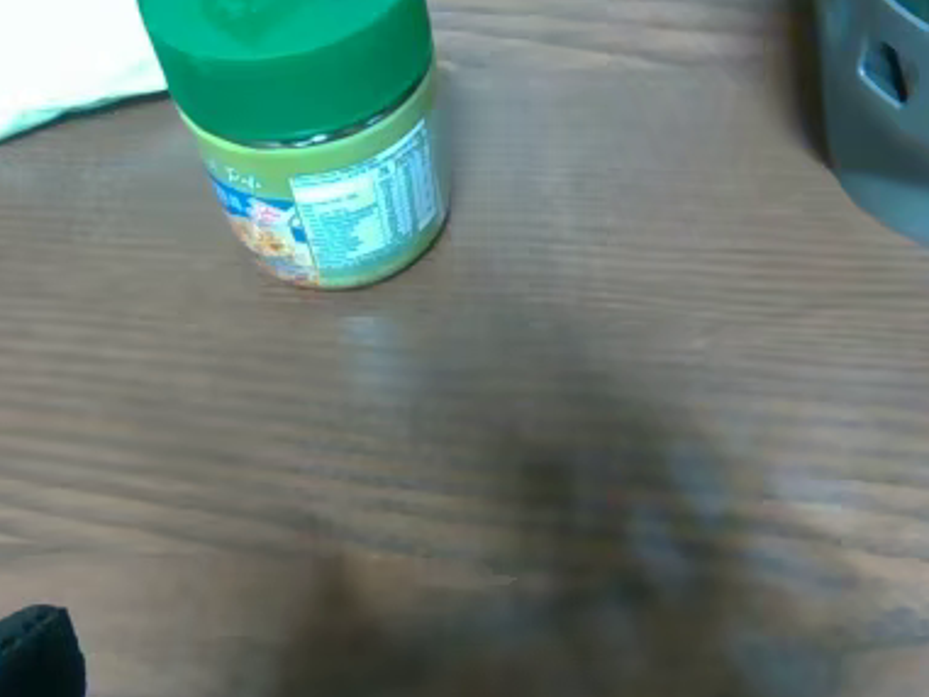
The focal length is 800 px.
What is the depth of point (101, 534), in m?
0.201
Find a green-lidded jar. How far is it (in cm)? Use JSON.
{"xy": [286, 15], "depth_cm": 17.5}
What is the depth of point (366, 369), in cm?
22.2
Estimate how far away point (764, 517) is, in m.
0.192
